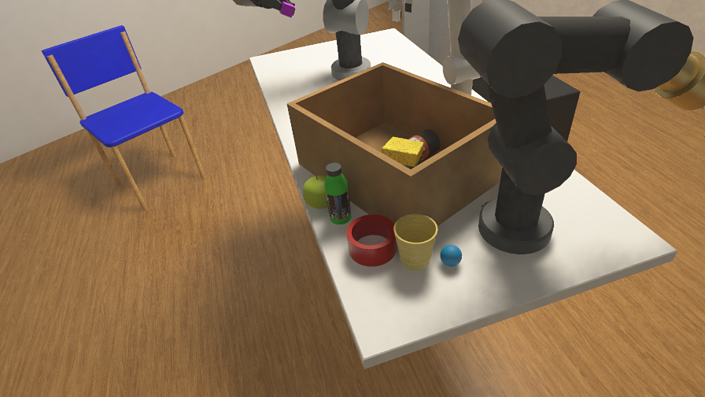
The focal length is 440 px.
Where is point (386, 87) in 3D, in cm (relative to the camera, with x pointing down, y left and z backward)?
(-29.2, -9.0, -116.4)

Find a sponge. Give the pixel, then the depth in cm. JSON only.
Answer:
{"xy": [404, 151], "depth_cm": 89.6}

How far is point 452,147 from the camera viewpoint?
32.26 inches

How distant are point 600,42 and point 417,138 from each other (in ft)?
1.562

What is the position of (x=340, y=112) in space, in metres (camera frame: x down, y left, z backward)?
(-0.218, 0.031, -1.115)

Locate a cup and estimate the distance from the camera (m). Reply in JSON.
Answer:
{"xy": [415, 233], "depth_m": 0.838}

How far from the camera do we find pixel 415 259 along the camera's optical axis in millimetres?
794

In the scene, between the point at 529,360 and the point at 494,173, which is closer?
the point at 494,173

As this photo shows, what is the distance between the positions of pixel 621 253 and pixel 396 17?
81.5 centimetres

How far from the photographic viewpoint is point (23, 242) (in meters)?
2.387

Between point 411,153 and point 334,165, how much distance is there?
0.524 ft

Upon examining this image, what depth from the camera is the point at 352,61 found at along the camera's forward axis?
57.27 inches

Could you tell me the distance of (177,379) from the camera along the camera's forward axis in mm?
1684

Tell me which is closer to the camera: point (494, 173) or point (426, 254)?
point (426, 254)

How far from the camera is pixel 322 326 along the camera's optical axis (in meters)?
1.809

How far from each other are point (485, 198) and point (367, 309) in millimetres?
379

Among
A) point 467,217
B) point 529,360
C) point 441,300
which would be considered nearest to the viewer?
point 441,300

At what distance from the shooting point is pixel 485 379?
5.179 ft

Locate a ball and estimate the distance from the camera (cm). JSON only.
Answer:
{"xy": [451, 255], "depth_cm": 79.5}

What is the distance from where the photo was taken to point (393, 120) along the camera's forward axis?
1.207 meters

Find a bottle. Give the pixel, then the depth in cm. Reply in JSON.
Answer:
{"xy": [337, 194], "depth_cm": 88.4}
